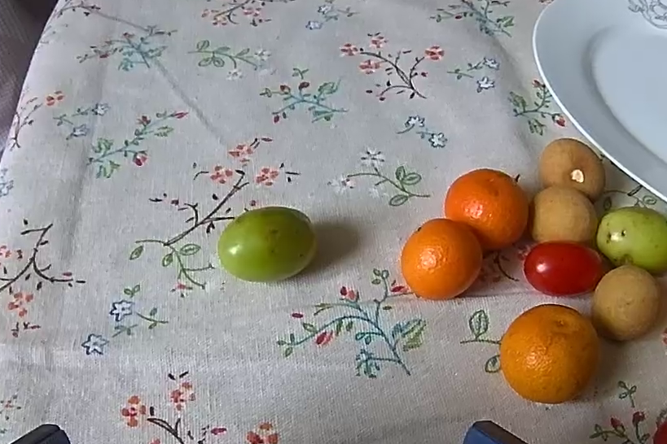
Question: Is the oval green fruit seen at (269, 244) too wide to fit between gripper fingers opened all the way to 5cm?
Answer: No.

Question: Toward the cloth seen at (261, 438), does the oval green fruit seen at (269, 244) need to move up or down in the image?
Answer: down

